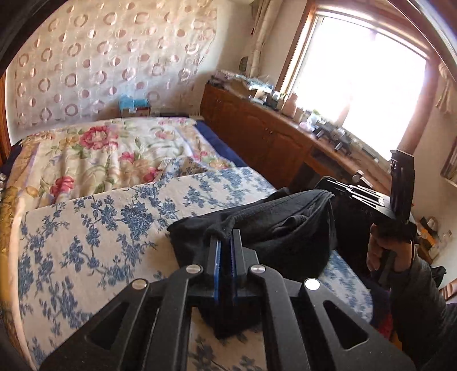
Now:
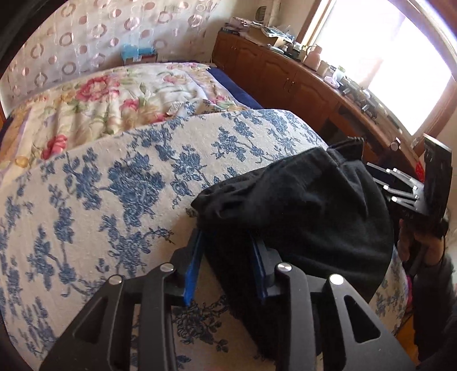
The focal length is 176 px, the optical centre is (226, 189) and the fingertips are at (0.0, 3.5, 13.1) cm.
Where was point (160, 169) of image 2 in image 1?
[151, 211]
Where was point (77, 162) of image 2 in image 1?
[101, 203]
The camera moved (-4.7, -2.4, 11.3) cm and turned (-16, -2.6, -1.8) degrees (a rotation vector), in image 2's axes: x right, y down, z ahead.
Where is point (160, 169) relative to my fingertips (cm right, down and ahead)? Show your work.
Match in image 1: (151, 211)
Lens distortion: too large to triangulate
Estimated depth ≈ 15.4 cm
Right of the camera ≈ -6.2 cm
Down from the camera ≈ -1.9 cm
From the fingertips = (right, down, depth) − fingertips = (-6.2, -1.9, 15.4) − (0.0, 3.5, 13.1) = (-6.2, -5.4, 2.3) cm
If I closed now, would that point be between the fingertips? no
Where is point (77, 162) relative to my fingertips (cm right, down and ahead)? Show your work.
Match in image 1: (101, 203)
Lens distortion: too large to triangulate
Estimated depth ≈ 12.9 cm
Right of the camera ≈ -15.1 cm
Down from the camera ≈ -2.7 cm
From the fingertips = (right, down, depth) − fingertips = (-15.1, -2.7, 12.9) − (0.0, 3.5, 13.1) = (-15.1, -6.2, -0.2) cm
If I closed now, would that point be between the fingertips? no
